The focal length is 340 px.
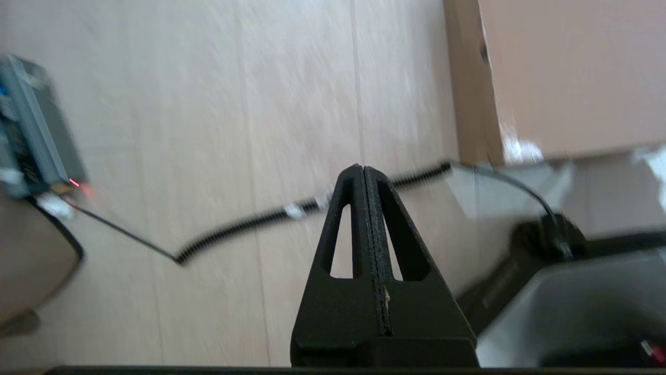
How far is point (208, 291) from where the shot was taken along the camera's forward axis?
2.153 feet

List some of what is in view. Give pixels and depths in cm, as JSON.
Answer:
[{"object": "shoebox", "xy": [566, 73], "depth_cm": 47.0}]

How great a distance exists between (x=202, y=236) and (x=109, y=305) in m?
0.24

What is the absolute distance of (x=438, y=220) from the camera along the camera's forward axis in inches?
24.77

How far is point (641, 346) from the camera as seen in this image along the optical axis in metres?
0.37

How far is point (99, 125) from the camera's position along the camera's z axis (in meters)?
0.63

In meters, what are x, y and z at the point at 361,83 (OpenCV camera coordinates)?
(0.053, -0.199, 0.614)

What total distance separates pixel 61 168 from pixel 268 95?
0.39 m

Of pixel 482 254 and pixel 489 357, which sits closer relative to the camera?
pixel 489 357

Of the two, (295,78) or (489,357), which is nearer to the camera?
(489,357)

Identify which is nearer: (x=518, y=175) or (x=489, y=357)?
(x=489, y=357)

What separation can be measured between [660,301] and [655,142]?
233 millimetres

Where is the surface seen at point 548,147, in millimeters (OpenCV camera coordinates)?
(301, -63, 463)

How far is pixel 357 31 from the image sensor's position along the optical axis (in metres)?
0.61

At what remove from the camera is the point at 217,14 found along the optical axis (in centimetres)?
60.7

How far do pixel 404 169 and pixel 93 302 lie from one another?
2.187ft

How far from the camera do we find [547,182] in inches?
24.54

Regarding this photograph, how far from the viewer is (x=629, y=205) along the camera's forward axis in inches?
24.63
